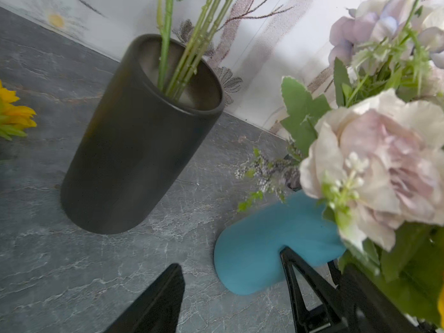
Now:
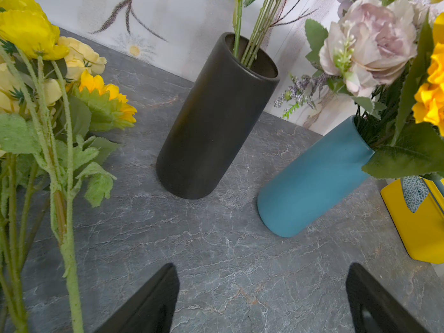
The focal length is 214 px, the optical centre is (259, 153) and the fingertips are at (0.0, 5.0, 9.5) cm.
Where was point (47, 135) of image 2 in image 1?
out of view
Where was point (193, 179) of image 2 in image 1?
[111, 211]
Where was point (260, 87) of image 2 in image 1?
[190, 122]
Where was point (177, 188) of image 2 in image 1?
[88, 223]
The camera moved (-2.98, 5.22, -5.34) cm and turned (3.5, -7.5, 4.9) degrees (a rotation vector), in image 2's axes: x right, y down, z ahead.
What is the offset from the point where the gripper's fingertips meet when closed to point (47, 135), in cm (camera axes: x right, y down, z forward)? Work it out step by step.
Same point in image 1: out of view, so can't triangulate
Estimated depth ≈ 20.2 cm
Right of the camera ≈ -20.2 cm
Down from the camera ≈ -1.6 cm
Offset = (right, down, depth) - fingertips = (-20.2, -1.6, 20.2) - (0.0, 5.0, 9.5) = (-20.2, -6.6, 10.7) cm
Between the fingers? no
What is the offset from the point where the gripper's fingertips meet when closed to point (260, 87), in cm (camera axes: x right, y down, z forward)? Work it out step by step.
Same point in image 1: (190, 122)
Lens distortion: small
Without the rotation = (190, 122) rotated by (-3.5, 7.5, -4.9) degrees = (218, 141)
Disparity in y = 141 - 87 = 54 px
Pixels from centre = 141 - 153 = -12 px
Depth = (focal length · move down - pixels from centre · move ahead) / disparity = (214 · 5.22 - (-12) · (-5.34)) / 54 = (1117.08 - 64.08) / 54 = 1053 / 54 = 19.5 cm
Right of the camera ≈ 0.1 cm
Down from the camera ≈ -5.7 cm
Offset = (right, down, depth) - fingertips = (0.1, -5.7, 19.5) - (0.0, 5.0, 9.5) = (0.1, -10.7, 10.0) cm
Between the fingers? no
